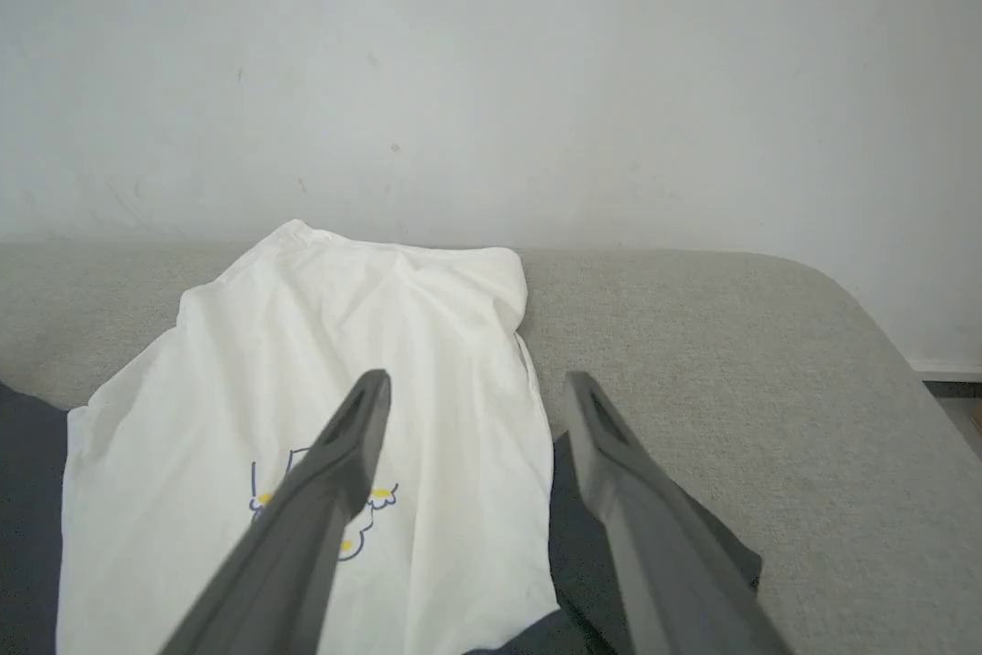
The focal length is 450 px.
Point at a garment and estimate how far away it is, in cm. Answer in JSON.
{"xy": [330, 307], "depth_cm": 35.8}
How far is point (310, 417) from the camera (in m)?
0.27
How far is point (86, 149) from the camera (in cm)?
54.1
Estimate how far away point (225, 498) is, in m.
0.24
